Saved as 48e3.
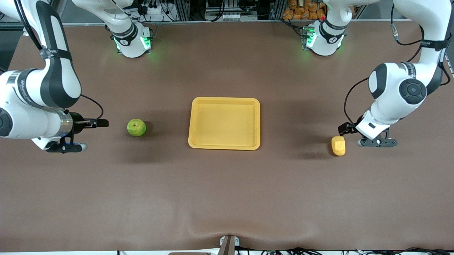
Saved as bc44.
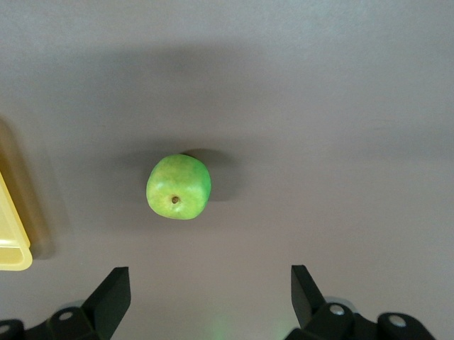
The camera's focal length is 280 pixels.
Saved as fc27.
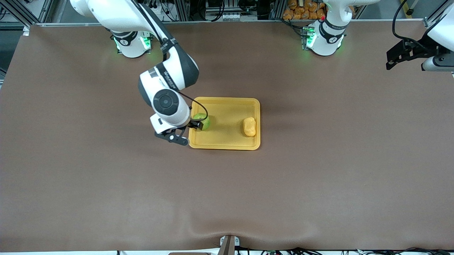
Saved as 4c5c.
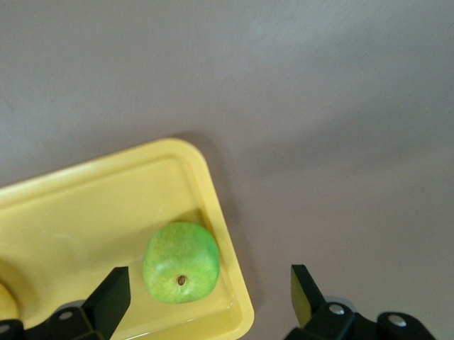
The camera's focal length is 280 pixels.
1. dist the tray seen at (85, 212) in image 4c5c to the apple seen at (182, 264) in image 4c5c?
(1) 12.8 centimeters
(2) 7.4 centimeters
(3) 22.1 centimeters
1
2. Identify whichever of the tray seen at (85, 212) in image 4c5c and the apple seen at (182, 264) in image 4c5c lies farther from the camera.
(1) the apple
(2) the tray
2
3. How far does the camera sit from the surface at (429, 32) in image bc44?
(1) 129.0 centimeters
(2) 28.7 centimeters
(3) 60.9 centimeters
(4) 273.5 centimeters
2
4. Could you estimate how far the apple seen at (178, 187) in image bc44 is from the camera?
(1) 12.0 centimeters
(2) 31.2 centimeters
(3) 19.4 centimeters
2
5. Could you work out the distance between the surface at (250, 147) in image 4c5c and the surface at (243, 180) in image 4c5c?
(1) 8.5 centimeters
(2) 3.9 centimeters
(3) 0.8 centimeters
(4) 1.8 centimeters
2
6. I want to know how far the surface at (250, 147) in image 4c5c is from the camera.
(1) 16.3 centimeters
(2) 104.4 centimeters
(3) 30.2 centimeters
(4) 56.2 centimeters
3
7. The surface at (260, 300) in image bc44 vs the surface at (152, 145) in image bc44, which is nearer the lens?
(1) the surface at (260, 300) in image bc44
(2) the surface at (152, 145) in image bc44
2
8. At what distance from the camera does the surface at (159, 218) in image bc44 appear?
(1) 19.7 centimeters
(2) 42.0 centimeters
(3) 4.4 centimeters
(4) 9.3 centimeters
2
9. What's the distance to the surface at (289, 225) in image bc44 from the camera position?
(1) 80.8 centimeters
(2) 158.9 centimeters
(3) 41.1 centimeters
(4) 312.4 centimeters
3
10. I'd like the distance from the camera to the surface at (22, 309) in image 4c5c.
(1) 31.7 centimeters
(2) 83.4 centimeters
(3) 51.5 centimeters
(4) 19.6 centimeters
1
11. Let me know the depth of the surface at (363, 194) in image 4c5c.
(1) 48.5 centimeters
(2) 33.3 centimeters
2
